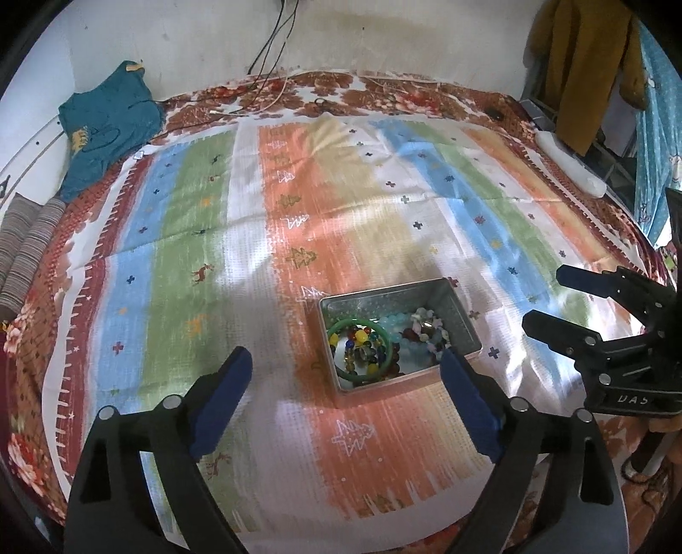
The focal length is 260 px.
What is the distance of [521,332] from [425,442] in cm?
21.0

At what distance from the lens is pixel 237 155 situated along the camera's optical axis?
19.26 inches

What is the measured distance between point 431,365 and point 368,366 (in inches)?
2.72

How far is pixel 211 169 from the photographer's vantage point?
45.9 cm

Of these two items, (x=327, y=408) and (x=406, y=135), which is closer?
(x=327, y=408)

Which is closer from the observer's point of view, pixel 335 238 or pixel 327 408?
pixel 327 408

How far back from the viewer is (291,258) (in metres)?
0.35

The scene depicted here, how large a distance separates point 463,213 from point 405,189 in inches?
4.66

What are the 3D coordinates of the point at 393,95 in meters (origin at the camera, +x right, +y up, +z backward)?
(0.174, 0.682, -0.777)

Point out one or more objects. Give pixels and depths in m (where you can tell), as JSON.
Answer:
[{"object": "rectangular grey metal tin", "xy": [463, 318], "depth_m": 0.246}, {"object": "green glass bangle", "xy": [341, 330]}, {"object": "brown floral bedcover", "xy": [39, 307]}]

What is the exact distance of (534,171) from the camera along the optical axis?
2.151 feet

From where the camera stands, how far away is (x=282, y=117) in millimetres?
629

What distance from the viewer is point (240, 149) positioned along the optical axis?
0.51 m

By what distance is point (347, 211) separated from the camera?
40.7cm

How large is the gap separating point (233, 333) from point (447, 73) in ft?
4.27

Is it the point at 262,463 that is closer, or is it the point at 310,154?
the point at 262,463

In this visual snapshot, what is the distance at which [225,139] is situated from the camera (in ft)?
1.76

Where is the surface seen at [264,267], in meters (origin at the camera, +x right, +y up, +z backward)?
(-0.107, 0.017, -0.334)
